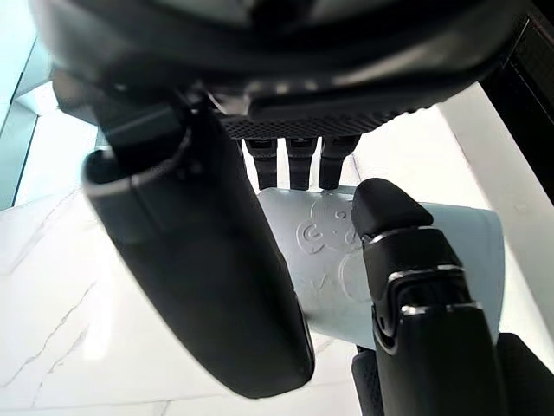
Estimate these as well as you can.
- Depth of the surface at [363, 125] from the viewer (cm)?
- 7.1 cm
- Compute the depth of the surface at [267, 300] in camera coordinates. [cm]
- 6.8 cm
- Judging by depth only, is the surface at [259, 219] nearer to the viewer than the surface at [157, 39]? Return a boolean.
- False
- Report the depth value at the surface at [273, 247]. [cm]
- 7.1 cm
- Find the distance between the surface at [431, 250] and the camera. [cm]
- 6.7 cm
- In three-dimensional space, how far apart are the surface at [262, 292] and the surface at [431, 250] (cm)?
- 4.4 cm
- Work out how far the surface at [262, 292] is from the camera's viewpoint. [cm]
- 6.6 cm
